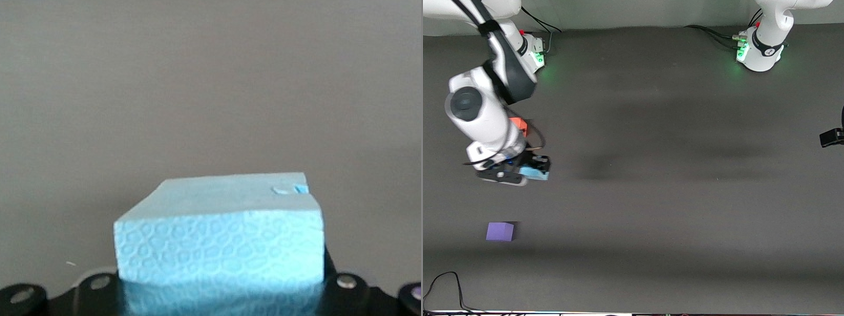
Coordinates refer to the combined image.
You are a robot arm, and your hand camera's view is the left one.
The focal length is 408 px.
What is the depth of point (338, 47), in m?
0.38
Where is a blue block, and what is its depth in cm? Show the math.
Position in the image: (219, 238)
Opposite edges: (114, 231), (323, 231)
Apparent span = 323 − 114 = 209 px
Physical span ≈ 6.0 cm
Depth = focal length × physical span ÷ apparent span = 408 × 6.0 ÷ 209 = 11.7 cm
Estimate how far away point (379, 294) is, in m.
0.11
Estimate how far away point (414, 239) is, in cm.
39.7
